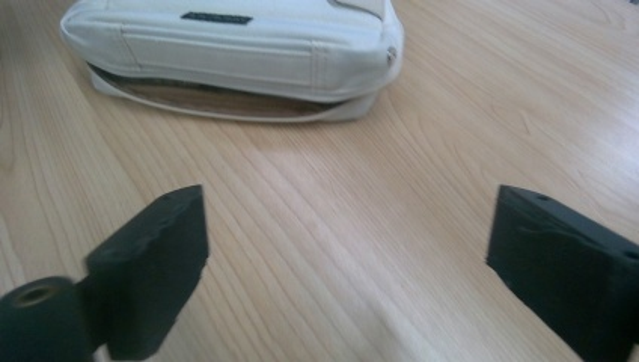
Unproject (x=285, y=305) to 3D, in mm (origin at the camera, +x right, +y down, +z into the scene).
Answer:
(-17, 62, 162)

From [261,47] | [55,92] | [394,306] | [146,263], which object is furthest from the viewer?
[55,92]

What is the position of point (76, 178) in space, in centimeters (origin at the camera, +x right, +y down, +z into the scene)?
(-14.7, -0.1, 19.6)

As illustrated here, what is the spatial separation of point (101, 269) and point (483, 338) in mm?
164

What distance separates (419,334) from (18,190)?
23.7 centimetres

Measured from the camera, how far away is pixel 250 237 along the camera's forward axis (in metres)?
0.180

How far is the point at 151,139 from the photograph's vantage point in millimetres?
212

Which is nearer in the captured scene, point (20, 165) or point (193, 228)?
point (193, 228)

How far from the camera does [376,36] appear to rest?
18.9 cm

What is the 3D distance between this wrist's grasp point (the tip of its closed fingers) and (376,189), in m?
0.088

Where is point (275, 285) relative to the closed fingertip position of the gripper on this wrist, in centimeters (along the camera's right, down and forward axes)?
(-3.1, 4.7, 5.5)

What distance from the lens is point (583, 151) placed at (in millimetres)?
215

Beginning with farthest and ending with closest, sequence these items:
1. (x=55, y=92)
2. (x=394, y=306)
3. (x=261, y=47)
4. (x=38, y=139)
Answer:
(x=55, y=92) → (x=38, y=139) → (x=261, y=47) → (x=394, y=306)

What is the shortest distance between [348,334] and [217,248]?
8.1 centimetres

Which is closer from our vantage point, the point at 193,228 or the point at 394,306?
the point at 193,228

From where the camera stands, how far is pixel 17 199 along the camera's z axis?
0.617ft

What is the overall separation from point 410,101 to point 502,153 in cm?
7.0

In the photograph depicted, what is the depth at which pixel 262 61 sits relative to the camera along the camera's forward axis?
0.190 meters

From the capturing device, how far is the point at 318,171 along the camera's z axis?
20.3cm

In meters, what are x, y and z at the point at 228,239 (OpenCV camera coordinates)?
(-0.050, 0.032, 0.179)

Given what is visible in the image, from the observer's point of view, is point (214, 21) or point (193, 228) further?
point (214, 21)

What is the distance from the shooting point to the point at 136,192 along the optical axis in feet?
0.631

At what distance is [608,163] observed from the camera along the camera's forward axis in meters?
0.210

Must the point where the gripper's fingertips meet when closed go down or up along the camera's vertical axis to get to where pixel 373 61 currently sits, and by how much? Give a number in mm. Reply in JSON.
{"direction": "up", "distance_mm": 75}

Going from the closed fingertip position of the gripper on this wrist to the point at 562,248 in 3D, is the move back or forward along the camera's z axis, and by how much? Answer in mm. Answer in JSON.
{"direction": "back", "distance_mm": 44}

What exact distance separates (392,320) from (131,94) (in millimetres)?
218

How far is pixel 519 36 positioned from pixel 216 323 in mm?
313
